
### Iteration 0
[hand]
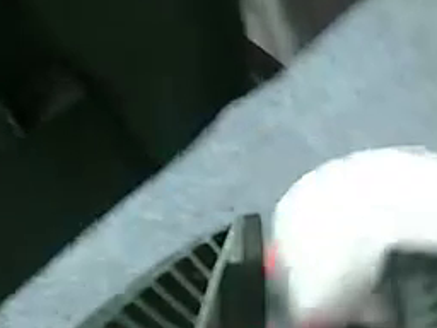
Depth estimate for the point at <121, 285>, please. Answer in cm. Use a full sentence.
Along the camera's viewing axis, the point at <121, 285> is 44.8 centimetres out.

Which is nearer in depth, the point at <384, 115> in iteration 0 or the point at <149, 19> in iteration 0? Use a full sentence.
Between the point at <384, 115> in iteration 0 and the point at <149, 19> in iteration 0, the one more in the foreground is the point at <384, 115> in iteration 0.


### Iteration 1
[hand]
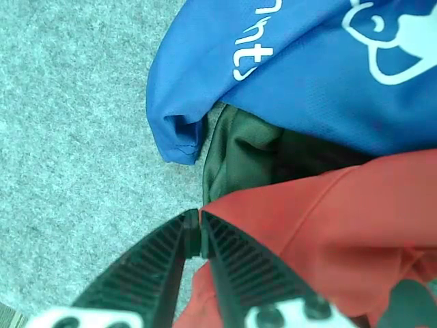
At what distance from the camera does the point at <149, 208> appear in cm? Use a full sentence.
The camera sees the point at <149, 208> at a depth of 22.1 centimetres.

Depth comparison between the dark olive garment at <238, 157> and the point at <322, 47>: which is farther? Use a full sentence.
Of the dark olive garment at <238, 157> and the point at <322, 47>, the camera is farther from the dark olive garment at <238, 157>.

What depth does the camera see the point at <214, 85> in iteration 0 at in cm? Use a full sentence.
The distance from the camera to the point at <214, 85> in iteration 0 is 74.4 centimetres.

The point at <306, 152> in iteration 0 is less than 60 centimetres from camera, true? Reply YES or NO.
YES

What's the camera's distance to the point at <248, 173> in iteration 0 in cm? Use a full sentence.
The point at <248, 173> in iteration 0 has a depth from the camera of 46.0 centimetres.

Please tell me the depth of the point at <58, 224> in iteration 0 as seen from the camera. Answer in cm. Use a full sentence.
The range from the camera to the point at <58, 224> in iteration 0 is 95.9 centimetres.

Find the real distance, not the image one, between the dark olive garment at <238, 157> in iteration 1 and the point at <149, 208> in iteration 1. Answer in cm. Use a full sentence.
A straight line from the dark olive garment at <238, 157> in iteration 1 to the point at <149, 208> in iteration 1 would be 9.3 centimetres long.

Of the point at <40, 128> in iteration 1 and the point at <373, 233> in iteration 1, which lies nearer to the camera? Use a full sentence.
Between the point at <40, 128> in iteration 1 and the point at <373, 233> in iteration 1, the one that comes first in depth is the point at <373, 233> in iteration 1.

